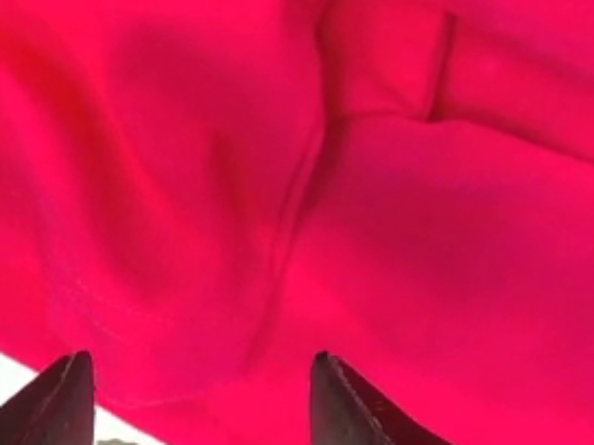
depth of the surface at (324, 81): 16.0 cm
lens-to-surface at (151, 334) distance: 17.1 cm
the surface at (361, 265)-the surface at (575, 86) closer to camera: the surface at (575, 86)
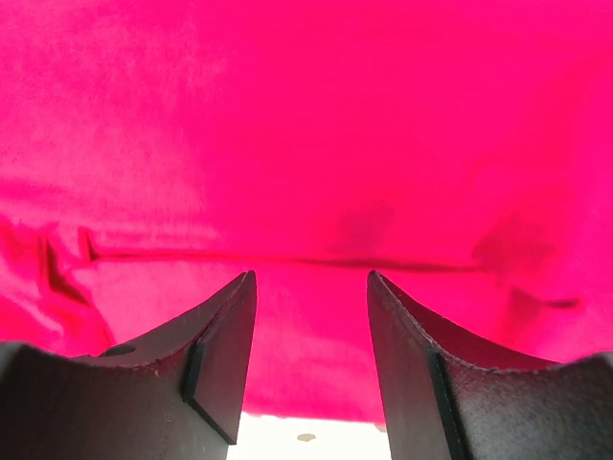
depth of the surface at (44, 402): 3.8 cm
lens-to-surface at (114, 243) distance: 18.8 cm
the surface at (52, 114)-the surface at (476, 101) closer to camera: the surface at (476, 101)
